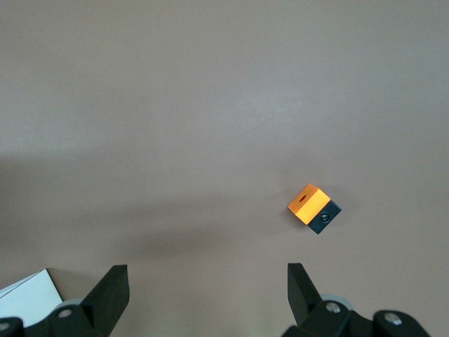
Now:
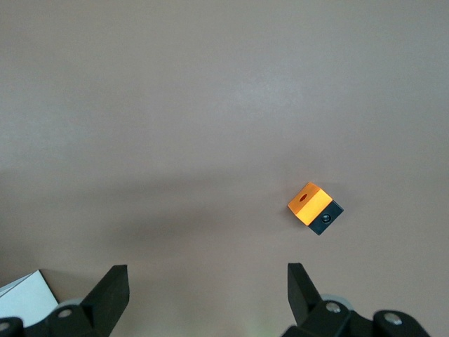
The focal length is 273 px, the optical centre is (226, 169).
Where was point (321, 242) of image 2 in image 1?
[321, 241]
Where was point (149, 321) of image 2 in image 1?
[152, 321]
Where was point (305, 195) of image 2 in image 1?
[304, 196]
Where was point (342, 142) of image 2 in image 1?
[338, 145]
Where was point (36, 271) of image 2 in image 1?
[43, 270]
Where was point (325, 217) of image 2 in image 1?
[323, 217]
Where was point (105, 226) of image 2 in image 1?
[112, 226]
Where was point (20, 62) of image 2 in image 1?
[38, 71]
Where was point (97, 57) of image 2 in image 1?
[110, 65]
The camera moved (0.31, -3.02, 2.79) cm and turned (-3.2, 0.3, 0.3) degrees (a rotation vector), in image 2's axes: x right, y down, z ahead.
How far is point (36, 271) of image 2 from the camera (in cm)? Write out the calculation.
Same point in image 1: (43, 270)
Lens distortion: small
With the camera's turn undone = (43, 270) rotated by (3.2, -0.3, -0.3) degrees = (45, 254)
Disparity in y = 254 - 271 = -17 px
Pixels from centre = 254 - 169 = 85 px
Depth = (focal length · move down - pixels from centre · move ahead) / disparity = (273 · (-3.02) - 85 · 2.79) / (-17) = (-824.46 - 237.15) / (-17) = -1061.61 / (-17) = 62.4 cm
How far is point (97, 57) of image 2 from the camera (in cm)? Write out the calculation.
Same point in image 1: (110, 65)
Lens distortion: small
With the camera's turn undone = (110, 65) rotated by (3.2, -0.3, -0.3) degrees = (105, 48)
Disparity in y = 48 - 57 = -9 px, too small to triangulate
Depth by eye ≈ 55.3 cm
